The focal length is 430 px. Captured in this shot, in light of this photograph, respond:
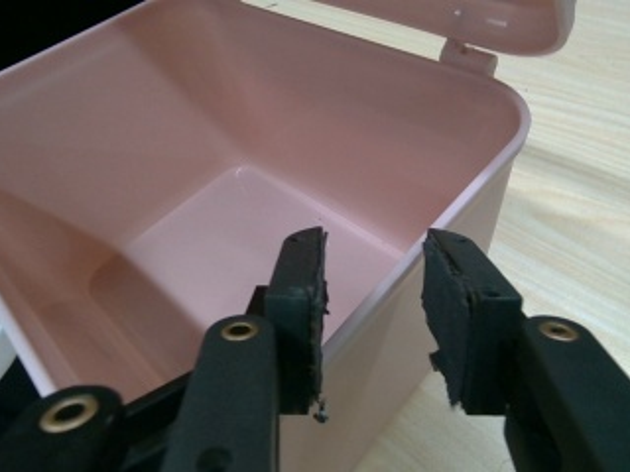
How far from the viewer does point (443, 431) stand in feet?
0.634

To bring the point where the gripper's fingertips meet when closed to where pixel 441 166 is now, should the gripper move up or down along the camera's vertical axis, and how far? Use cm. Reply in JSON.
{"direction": "up", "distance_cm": 3.8}

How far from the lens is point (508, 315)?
69mm

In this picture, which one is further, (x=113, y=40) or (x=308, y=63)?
(x=113, y=40)

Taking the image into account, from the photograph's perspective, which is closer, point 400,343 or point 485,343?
point 485,343

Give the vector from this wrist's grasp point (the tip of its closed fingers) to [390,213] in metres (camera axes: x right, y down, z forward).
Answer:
(0.029, -0.019, 0.132)

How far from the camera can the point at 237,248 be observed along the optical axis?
281 millimetres

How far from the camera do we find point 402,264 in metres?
0.092

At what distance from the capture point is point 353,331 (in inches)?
3.39

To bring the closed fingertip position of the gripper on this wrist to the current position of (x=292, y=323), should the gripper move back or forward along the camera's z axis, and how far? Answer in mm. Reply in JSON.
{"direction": "back", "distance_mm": 39}

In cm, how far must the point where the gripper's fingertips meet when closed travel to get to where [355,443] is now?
9.3

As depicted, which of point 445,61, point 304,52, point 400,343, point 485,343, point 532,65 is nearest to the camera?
point 485,343

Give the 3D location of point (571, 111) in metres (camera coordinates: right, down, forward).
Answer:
(0.195, -0.095, 0.313)

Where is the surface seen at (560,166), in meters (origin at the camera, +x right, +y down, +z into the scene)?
(0.166, -0.047, 0.281)

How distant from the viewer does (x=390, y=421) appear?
199 millimetres

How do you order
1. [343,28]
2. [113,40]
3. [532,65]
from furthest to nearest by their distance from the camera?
1. [343,28]
2. [532,65]
3. [113,40]

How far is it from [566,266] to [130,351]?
0.251 meters

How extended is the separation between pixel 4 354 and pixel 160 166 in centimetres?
17.8

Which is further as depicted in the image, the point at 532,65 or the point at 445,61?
the point at 532,65

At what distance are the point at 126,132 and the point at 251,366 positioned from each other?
0.238m

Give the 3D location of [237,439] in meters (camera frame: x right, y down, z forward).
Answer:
(-0.009, 0.023, 0.049)

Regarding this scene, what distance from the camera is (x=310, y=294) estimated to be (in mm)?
73

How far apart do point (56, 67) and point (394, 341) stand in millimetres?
215

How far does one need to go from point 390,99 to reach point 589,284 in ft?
0.494

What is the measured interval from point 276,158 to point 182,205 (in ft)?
0.255

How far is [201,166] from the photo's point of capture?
314mm

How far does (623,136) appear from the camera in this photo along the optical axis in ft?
0.946
